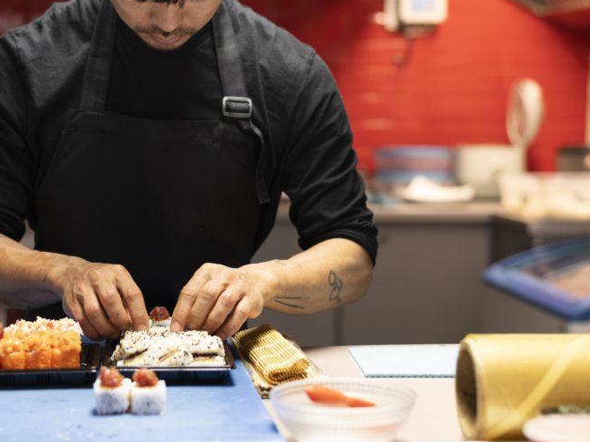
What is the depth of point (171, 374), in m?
1.40
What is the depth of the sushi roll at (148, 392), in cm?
125.7
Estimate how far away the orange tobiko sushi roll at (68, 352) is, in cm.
141.2
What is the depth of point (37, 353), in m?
1.40
